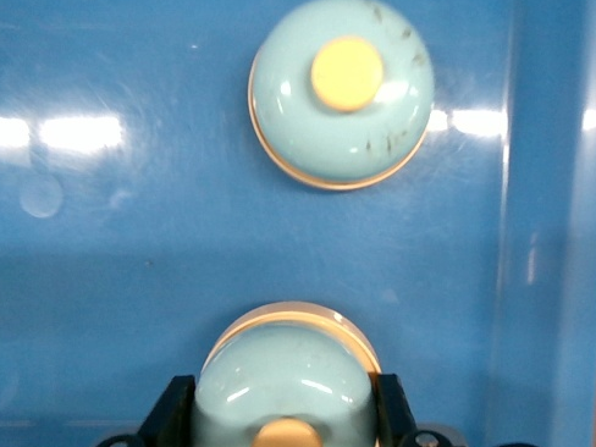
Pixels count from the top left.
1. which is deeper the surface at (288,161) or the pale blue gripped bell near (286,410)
The surface at (288,161) is further away.
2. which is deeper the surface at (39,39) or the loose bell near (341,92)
The surface at (39,39) is further away.
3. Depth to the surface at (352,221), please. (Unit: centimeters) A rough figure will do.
Around 18 centimeters.
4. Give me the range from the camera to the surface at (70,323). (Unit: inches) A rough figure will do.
Roughly 7 inches from the viewpoint.
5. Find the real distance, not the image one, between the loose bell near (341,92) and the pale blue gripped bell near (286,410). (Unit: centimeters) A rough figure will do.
Roughly 9 centimeters in a straight line.
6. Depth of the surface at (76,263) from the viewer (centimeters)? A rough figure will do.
That's 18 centimeters.
